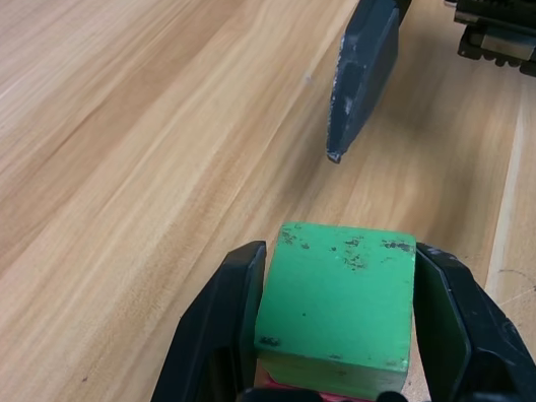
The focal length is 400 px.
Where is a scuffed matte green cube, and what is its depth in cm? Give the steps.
Position in the image: (334, 320)
Edges: (327, 391), (343, 227)
Size in pixels = sqrt((343 - 327)^2 + (391 - 227)^2) = 165 px
Real size: about 4.5 cm
Depth = focal length * real size / size in pixels = 400 * 4.5 / 165 = 10.9 cm
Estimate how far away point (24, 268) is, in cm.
19.7
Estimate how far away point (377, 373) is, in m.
0.096
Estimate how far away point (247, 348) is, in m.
0.091
